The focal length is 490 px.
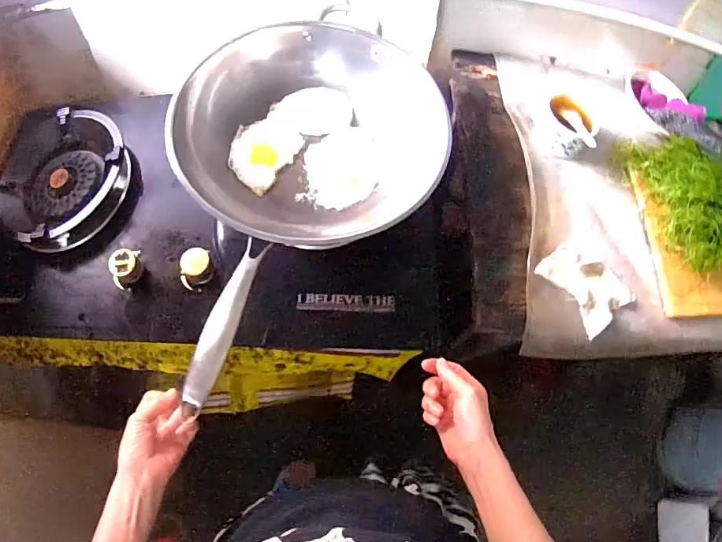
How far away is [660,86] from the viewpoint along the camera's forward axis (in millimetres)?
747

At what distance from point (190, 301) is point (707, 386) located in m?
1.288

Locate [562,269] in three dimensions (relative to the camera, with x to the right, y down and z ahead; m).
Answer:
(0.280, -0.008, 0.634)

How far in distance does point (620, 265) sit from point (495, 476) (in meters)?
0.385

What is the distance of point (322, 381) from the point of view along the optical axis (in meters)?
1.171

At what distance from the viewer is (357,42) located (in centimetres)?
58.6

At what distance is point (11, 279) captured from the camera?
624 millimetres

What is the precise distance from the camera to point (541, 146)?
0.720 metres

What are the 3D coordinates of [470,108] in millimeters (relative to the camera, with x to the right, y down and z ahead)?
(179, -262, 735)

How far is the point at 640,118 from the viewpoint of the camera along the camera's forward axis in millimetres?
729

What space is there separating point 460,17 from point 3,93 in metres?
0.818

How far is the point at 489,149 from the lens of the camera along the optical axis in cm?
70.5

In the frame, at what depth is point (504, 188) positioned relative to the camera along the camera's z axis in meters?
0.684

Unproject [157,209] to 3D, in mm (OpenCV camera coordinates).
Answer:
(-311, -100, 699)

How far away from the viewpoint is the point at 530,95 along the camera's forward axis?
756 millimetres
